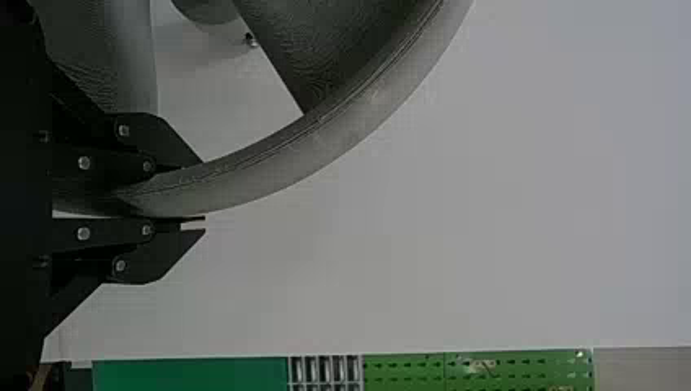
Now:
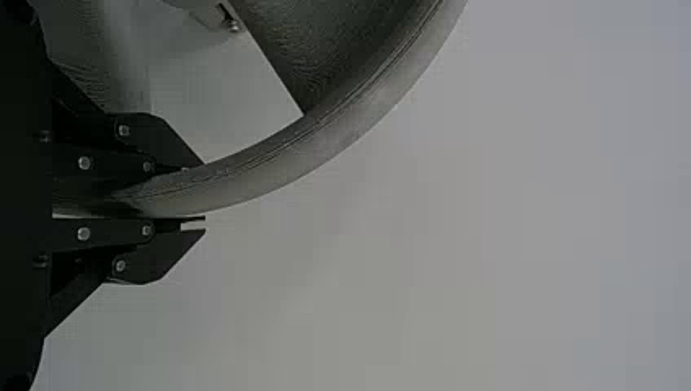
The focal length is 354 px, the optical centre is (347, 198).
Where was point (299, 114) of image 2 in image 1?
[299, 116]
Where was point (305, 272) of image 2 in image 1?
[300, 239]
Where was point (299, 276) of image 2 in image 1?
[295, 242]
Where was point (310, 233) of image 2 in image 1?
[304, 209]
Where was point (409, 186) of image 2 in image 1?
[381, 173]
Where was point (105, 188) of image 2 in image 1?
on the gripper
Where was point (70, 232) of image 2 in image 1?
on the gripper
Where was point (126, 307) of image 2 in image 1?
hidden
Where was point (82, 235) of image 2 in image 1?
on the gripper
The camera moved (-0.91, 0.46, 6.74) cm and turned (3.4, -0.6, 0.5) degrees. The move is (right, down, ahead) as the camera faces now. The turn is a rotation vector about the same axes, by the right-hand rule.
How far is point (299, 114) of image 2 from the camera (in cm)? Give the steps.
Match in image 1: (299, 116)
Lens distortion: small
Corrected for the turn = (299, 116) rotated by (-3.4, 0.6, -0.5) degrees = (303, 138)
Shift in y = 138 - 114 = 24 px
Pixels from centre = 138 - 198 = -60 px
Depth = (focal length · move down - pixels from centre · move ahead) / shift = (354 · 0.46 - (-60) · 6.74) / 24 = (162.84 - (-404.4)) / 24 = 567.24 / 24 = 23.6 cm
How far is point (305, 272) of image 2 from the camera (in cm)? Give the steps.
Match in image 1: (300, 239)
Lens distortion: small
Corrected for the turn = (300, 239) rotated by (-3.4, 0.6, -0.5) degrees = (304, 261)
Shift in y = 261 - 272 = -11 px
Pixels from centre = 261 - 198 = 63 px
Depth = (focal length · move down - pixels from centre · move ahead) / shift = (354 · 0.46 - 63 · 6.74) / (-11) = (162.84 - 424.62) / (-11) = -261.78 / (-11) = 23.8 cm
